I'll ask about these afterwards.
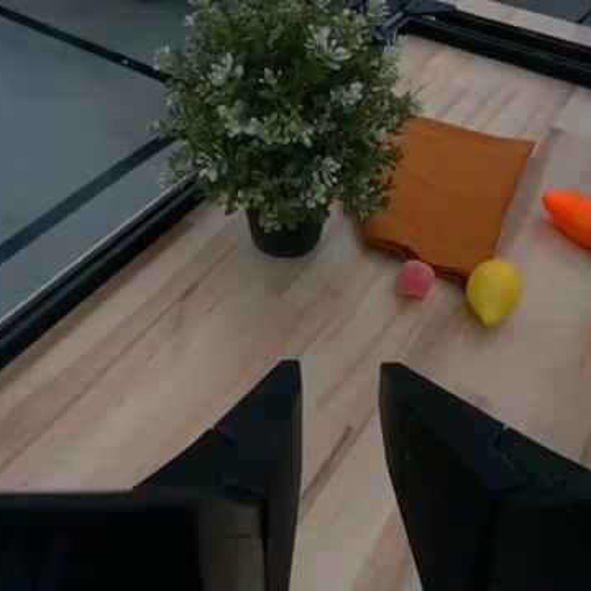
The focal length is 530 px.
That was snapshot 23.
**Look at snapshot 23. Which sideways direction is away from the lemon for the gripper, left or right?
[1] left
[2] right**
[1]

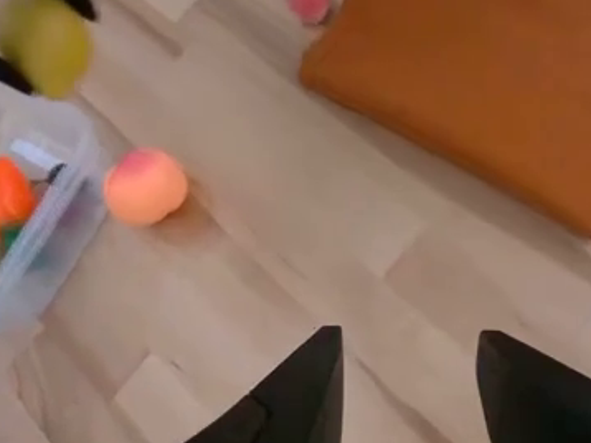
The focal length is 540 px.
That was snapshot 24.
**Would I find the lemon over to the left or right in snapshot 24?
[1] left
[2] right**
[1]

